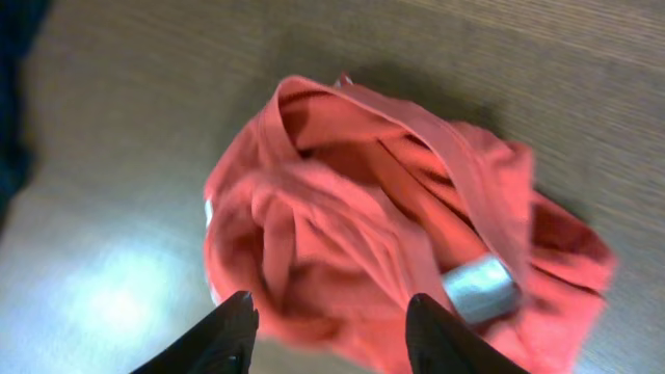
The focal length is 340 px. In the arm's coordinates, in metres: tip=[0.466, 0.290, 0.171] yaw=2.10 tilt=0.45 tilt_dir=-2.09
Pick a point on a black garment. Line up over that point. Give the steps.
Black garment: at (26, 21)
Spot straight below the gripper: (370, 242)
Gap right in the picture: about -0.349 m
Gap up in the picture: about 0.186 m
Picture right, in the arm's axes = (cos(yaw), sin(yaw)) = (cos(2.10), sin(2.10)) = (-0.505, 0.863)
Picture up, in the arm's axes = (-sin(yaw), cos(yaw)) = (-0.863, -0.505)
Move = gap right * picture right + gap up * picture up = -0.349 * (-0.505, 0.863) + 0.186 * (-0.863, -0.505) = (0.016, -0.395) m
Target = tip + move = (0.466, 0.290) + (0.016, -0.395) = (0.482, -0.105) m
Distance to move = sqrt(0.016^2 + (-0.395)^2) = 0.395 m
Lined up before moving (within 0.02 m)? 0.395 >= 0.02, so no
